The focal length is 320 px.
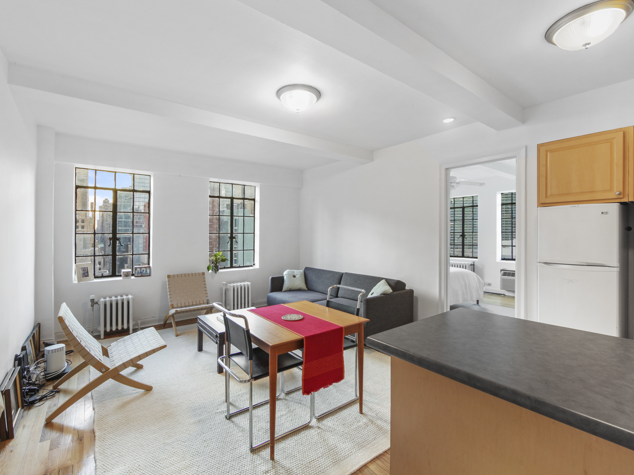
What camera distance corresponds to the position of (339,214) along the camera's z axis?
18.2 ft

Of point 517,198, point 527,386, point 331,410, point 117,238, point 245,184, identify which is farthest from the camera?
point 245,184

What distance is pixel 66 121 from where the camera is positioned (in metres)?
3.66

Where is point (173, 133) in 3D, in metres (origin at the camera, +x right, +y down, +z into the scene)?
(-1.81, -1.31, 4.03)

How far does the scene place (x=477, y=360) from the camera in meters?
0.89

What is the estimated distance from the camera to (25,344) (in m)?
3.06

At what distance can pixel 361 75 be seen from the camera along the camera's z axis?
2.55 meters

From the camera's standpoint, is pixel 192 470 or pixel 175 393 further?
pixel 175 393

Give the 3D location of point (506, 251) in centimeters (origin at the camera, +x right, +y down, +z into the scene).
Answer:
(434, 33, 717)

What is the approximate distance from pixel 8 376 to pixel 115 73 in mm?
2504

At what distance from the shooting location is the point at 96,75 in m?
2.58

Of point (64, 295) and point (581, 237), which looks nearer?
point (581, 237)

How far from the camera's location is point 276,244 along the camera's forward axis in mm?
6173

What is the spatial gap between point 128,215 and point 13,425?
10.3 feet

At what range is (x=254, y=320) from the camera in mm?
2567

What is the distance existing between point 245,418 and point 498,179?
727 centimetres

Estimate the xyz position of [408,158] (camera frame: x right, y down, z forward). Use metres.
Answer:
(1.28, -1.10, 4.39)

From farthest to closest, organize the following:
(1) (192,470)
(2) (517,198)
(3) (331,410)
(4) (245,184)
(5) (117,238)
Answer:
1. (4) (245,184)
2. (5) (117,238)
3. (2) (517,198)
4. (3) (331,410)
5. (1) (192,470)

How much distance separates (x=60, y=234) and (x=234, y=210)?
2533mm

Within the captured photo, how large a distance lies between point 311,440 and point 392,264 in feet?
9.44

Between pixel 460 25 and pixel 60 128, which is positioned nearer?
pixel 460 25

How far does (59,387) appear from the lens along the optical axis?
2.93 meters

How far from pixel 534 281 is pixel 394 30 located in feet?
8.86
